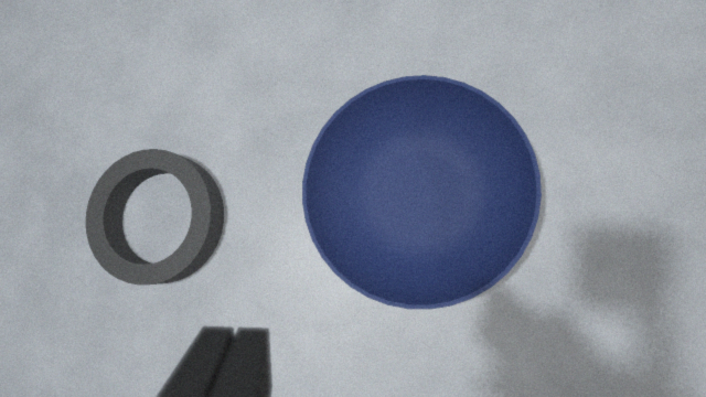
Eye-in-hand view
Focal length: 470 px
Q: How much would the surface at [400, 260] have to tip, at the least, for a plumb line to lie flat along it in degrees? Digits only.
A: 58
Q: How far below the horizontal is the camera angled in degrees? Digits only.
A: 78
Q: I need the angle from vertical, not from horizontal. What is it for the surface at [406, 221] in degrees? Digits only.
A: 90
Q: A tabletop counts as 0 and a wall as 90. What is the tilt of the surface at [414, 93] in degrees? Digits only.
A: 57
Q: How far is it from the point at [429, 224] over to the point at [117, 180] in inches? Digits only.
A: 9.9
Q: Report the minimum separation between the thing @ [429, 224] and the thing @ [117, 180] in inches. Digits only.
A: 3.1
